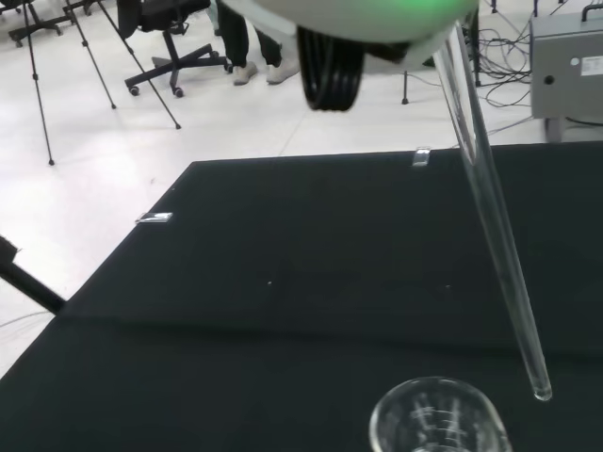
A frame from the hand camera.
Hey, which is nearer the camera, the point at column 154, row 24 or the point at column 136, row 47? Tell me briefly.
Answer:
The point at column 154, row 24 is closest.
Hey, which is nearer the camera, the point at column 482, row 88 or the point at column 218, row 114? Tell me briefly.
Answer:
The point at column 482, row 88 is closest.
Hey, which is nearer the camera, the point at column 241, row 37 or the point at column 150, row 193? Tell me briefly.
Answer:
The point at column 150, row 193 is closest.
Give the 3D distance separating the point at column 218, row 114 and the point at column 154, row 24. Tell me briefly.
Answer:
That's roughly 0.77 m.
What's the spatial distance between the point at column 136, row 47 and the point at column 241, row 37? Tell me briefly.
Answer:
Roughly 1.51 m.
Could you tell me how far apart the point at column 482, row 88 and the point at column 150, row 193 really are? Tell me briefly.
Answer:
Looks like 1.58 m.
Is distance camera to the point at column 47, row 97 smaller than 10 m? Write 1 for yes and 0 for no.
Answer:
1
